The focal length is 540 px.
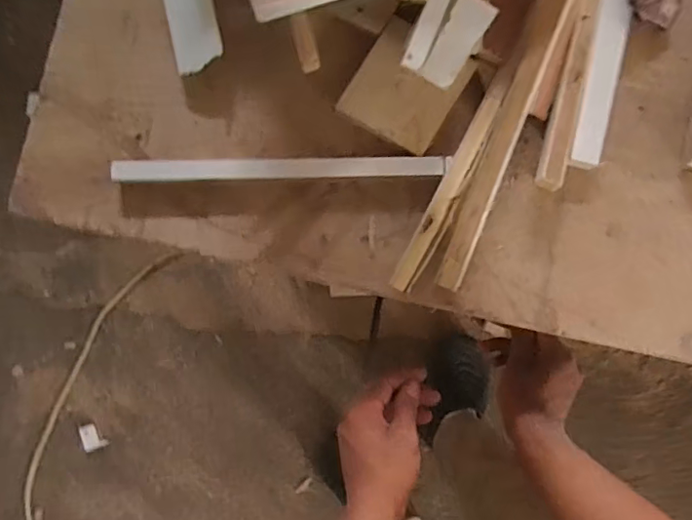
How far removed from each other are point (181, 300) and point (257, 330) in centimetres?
18.8

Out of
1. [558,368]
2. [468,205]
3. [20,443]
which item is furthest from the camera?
[20,443]

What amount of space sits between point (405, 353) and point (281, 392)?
291 mm

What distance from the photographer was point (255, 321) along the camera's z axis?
1222 millimetres

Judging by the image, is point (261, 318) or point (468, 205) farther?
point (261, 318)

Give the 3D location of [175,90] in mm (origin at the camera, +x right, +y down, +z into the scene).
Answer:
(-158, -157, 501)

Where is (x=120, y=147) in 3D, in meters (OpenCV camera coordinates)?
(-0.207, -0.103, 0.493)

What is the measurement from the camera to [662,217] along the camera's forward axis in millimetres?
487

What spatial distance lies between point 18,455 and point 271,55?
1136 millimetres

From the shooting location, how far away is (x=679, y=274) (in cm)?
47.8

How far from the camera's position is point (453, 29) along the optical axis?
456 millimetres

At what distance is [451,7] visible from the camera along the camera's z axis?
453 mm

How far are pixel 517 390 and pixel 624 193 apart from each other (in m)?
0.21

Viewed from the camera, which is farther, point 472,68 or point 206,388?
point 206,388

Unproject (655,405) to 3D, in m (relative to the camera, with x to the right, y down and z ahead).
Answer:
(0.668, 0.314, 1.193)

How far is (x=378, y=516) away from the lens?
1.385 feet

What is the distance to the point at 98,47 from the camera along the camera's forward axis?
493 millimetres

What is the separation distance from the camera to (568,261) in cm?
47.9

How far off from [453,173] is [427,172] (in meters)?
0.02

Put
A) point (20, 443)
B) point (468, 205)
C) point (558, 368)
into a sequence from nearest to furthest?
point (468, 205), point (558, 368), point (20, 443)

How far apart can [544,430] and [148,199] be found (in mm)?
417

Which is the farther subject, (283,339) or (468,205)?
(283,339)

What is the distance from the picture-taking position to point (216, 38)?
1.568ft
